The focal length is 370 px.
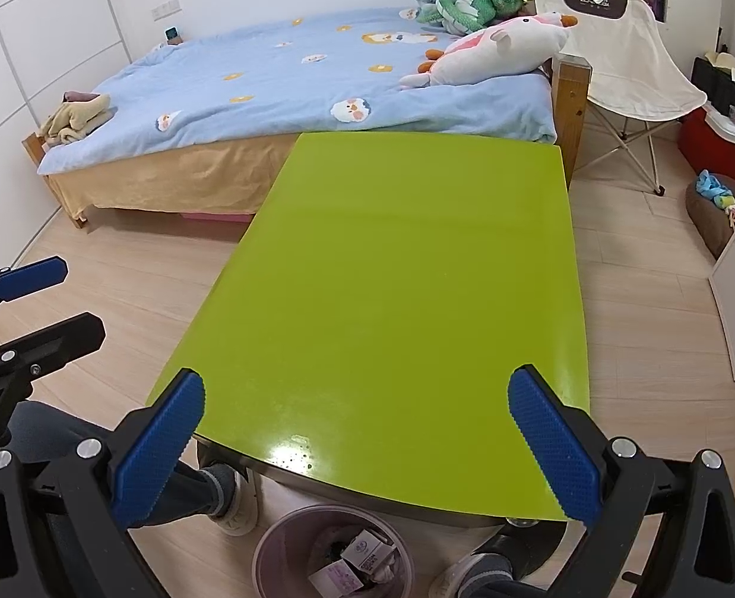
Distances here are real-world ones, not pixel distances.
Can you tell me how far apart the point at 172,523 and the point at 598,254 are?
1.25m

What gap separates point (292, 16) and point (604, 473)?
203.7 centimetres

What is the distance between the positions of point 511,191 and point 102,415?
3.552 ft

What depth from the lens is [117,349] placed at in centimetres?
89.5

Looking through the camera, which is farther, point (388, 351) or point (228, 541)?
point (228, 541)

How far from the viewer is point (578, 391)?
31.4 centimetres

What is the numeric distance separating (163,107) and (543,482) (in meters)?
1.27

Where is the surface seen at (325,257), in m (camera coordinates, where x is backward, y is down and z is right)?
(-0.461, -0.053, -0.054)

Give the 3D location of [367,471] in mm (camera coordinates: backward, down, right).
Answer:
(-297, 152, 1)

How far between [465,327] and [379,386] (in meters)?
0.11

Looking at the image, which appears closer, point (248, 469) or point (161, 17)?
point (248, 469)

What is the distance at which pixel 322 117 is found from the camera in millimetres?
665

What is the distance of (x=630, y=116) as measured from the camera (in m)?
0.79

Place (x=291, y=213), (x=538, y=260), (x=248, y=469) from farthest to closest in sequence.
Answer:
1. (x=248, y=469)
2. (x=291, y=213)
3. (x=538, y=260)

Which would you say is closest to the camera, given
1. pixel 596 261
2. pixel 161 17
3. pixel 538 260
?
pixel 538 260

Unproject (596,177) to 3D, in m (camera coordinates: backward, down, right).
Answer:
(-1.062, -0.412, 0.824)

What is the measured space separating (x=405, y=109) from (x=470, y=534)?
0.80 m

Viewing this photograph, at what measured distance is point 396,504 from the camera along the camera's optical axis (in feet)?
0.94

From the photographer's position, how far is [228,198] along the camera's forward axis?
0.91 m

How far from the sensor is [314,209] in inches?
20.63

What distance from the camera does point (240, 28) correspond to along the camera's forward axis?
1469 mm

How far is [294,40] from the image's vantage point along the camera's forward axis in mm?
1196
